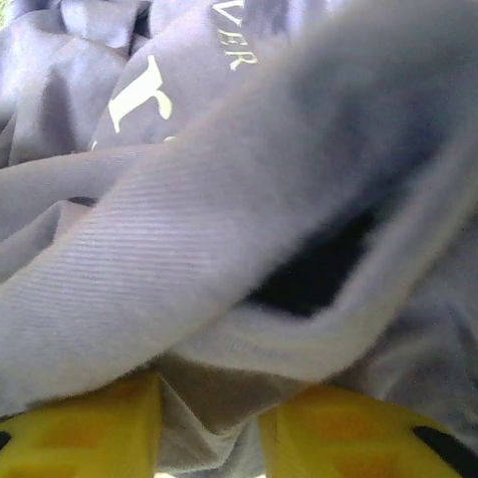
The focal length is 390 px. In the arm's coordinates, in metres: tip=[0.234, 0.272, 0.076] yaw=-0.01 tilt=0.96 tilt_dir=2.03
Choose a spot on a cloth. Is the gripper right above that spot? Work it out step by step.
Cloth: pixel (103, 174)
Spot straight below the gripper: (209, 386)
Error right in the picture ≈ -0.029 m
Error up in the picture ≈ 0.062 m
Picture right, in the arm's axes = (cos(yaw), sin(yaw)) = (cos(-0.01), sin(-0.01)) = (1.000, -0.010)
Picture up, in the arm's axes = (-sin(yaw), cos(yaw)) = (0.010, 1.000)
Move = error right × picture right + error up × picture up = -0.029 × (1.000, -0.010) + 0.062 × (0.010, 1.000) = (-0.028, 0.062) m
Target = tip + move = (0.234, 0.272) + (-0.028, 0.062) = (0.206, 0.334) m
Length of the move = √((-0.028)² + 0.062²) = 0.068 m
Lined up (within 0.02 m)? 0.068 ≥ 0.02, so no
